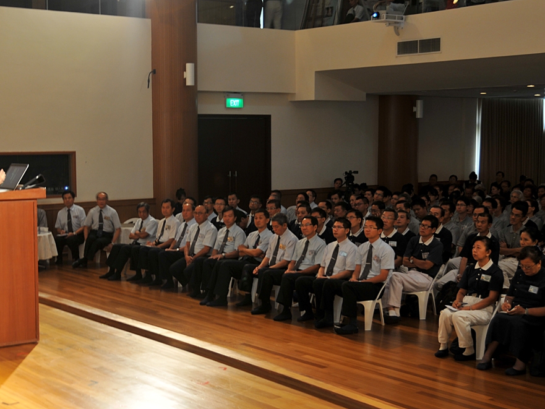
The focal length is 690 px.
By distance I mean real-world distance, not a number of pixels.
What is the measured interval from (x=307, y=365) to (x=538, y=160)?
1394 cm

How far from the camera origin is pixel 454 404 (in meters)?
4.12

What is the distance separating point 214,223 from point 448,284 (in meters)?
3.05

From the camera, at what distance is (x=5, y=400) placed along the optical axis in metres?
3.87

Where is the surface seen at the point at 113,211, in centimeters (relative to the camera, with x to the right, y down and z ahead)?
(-215, 9, 933)

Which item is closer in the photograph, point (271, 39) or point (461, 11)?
point (461, 11)

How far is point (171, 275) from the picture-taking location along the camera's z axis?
25.4ft

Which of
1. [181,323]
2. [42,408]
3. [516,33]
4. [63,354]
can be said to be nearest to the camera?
[42,408]

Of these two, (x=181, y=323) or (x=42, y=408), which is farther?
(x=181, y=323)

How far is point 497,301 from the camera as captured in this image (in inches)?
206

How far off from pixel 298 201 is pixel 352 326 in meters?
2.77

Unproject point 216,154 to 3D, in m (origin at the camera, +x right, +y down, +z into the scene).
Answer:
(-0.95, -0.85, 11.76)

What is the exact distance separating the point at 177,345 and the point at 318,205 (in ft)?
12.2

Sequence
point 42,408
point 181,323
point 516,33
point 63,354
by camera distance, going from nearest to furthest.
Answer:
point 42,408 < point 63,354 < point 181,323 < point 516,33

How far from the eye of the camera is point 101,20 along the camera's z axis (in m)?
10.1

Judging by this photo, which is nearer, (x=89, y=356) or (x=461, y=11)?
(x=89, y=356)

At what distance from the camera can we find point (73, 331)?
5.44m

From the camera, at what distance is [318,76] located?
1175 centimetres

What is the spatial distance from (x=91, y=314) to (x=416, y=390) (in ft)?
10.1

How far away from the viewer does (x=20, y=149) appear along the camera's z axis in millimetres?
9594

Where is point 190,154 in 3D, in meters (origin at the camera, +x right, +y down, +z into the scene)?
(-1.26, -0.77, 10.62)

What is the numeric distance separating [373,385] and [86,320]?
2672 mm

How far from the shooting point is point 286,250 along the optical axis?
663 centimetres
